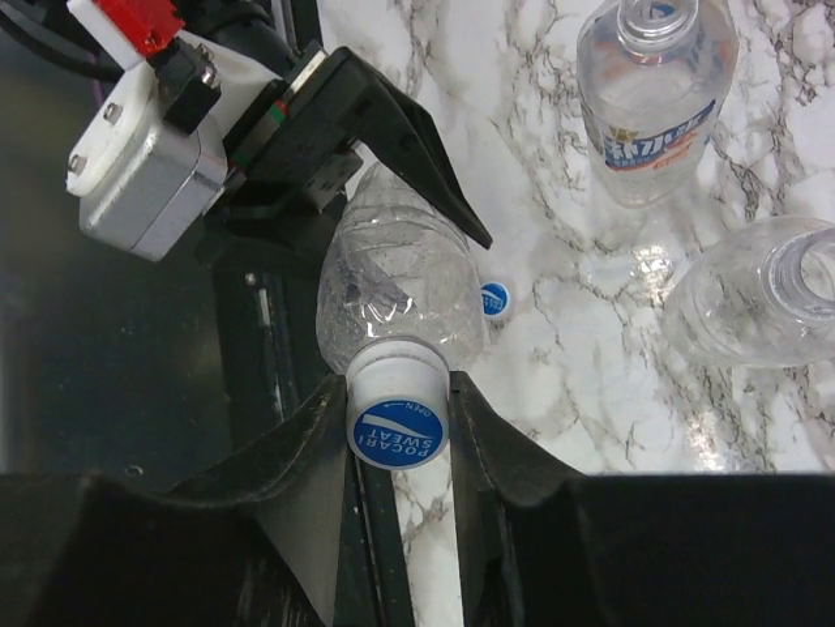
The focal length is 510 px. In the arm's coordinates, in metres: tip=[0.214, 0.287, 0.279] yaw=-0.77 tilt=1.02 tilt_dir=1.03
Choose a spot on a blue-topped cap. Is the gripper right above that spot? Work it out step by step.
Blue-topped cap: at (398, 434)
Going straight down, the gripper lands at: (532, 376)
Gap right in the picture ≈ 0.008 m (measured parallel to the ground, though from here the point appears left of the landing spot)
Gap up in the picture ≈ -0.012 m
Picture right, in the arm's axes = (cos(yaw), sin(yaw)) = (cos(-0.77), sin(-0.77)) = (0.718, -0.696)
Picture up, in the arm's axes = (-sin(yaw), cos(yaw)) = (0.696, 0.718)
Move = gap right * picture right + gap up * picture up = 0.008 * (0.718, -0.696) + (-0.012) * (0.696, 0.718) = (-0.003, -0.014) m
Target = tip + move = (0.214, 0.287) + (-0.003, -0.014) = (0.211, 0.273) m
Length of the move = sqrt((-0.003)^2 + (-0.014)^2) = 0.014 m
Lined up (within 0.02 m)? 0.014 < 0.02, so yes
